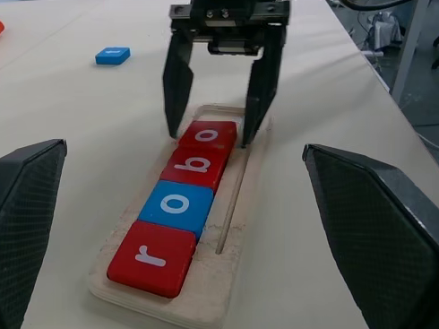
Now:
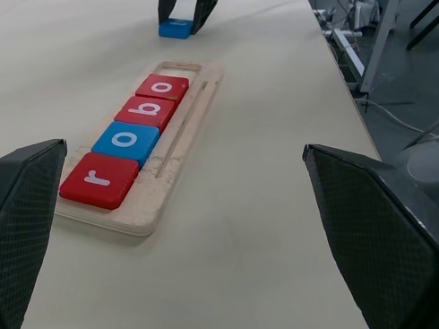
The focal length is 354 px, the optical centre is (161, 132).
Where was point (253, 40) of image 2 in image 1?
[288, 74]
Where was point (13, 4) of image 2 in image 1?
[37, 40]
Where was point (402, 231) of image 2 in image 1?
on the gripper
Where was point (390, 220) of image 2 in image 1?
on the gripper
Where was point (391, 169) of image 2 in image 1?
on the gripper
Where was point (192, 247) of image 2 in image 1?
out of view
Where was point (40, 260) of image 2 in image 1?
on the gripper
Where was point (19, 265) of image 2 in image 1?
on the gripper
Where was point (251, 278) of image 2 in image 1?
out of view
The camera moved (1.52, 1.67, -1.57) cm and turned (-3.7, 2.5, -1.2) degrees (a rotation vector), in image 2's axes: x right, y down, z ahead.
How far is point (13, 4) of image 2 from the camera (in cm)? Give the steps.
Same point in image 1: (37, 40)
Lens distortion: small
Corrected for the turn = (37, 40) rotated by (3.7, -2.5, 1.2) degrees = (19, 11)
Parallax in y = 11 - 4 = 7 px, too small to triangulate
Depth by eye ~ 50.8 cm
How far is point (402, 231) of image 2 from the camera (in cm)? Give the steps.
Same point in image 1: it moves with the camera, so can't triangulate
Depth by eye ~ 6.2 cm
